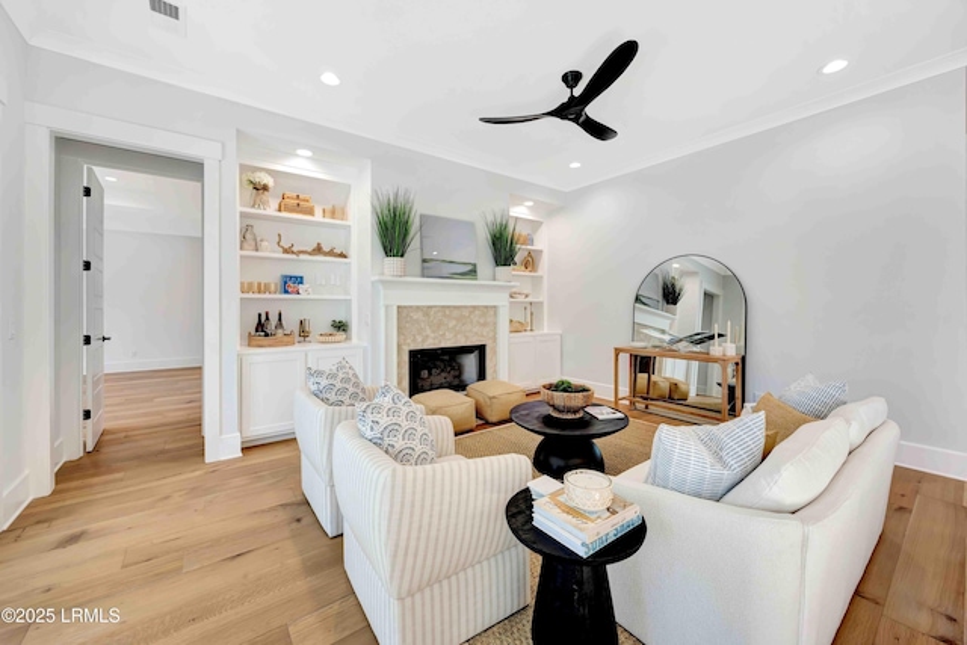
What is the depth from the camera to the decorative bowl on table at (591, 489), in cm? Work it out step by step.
Edges: (563, 491), (613, 491)
Physical span across the view ≈ 15.0 cm
Apparent span = 613 - 563 = 50 px
Focal length ≈ 390 px
Distance = focal length × physical span / apparent span = 390 × 15.0 / 50 = 117.0 cm
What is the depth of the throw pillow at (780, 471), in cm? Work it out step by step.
Edges: (747, 508), (840, 417)
Physical span across the view ≈ 40.2 cm
Apparent span = √((840 - 747)² + (508 - 417)²) = 130 px
Distance = focal length × physical span / apparent span = 390 × 40.2 / 130 = 120.6 cm
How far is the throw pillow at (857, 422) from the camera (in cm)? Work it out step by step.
Edges: (883, 398), (850, 451)
Physical span across the view ≈ 27.4 cm
Apparent span = √((883 - 850)² + (451 - 398)²) = 62 px
Distance = focal length × physical span / apparent span = 390 × 27.4 / 62 = 172.4 cm
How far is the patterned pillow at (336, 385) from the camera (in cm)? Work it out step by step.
Edges: (307, 386), (364, 386)
Physical span across the view ≈ 34.7 cm
Apparent span = 364 - 307 = 57 px
Distance = focal length × physical span / apparent span = 390 × 34.7 / 57 = 237.4 cm
